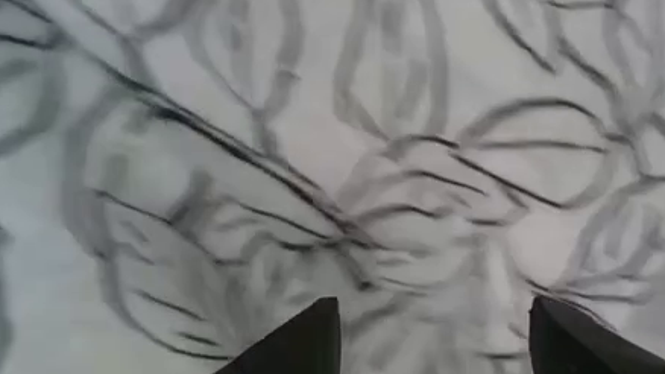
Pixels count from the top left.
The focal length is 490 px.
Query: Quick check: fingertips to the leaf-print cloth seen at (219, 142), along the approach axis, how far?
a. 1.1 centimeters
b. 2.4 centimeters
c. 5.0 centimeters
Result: b. 2.4 centimeters
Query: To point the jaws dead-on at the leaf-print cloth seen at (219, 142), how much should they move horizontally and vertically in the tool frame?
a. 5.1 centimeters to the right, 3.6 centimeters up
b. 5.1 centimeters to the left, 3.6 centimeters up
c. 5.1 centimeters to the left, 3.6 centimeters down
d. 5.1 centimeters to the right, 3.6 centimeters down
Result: b. 5.1 centimeters to the left, 3.6 centimeters up
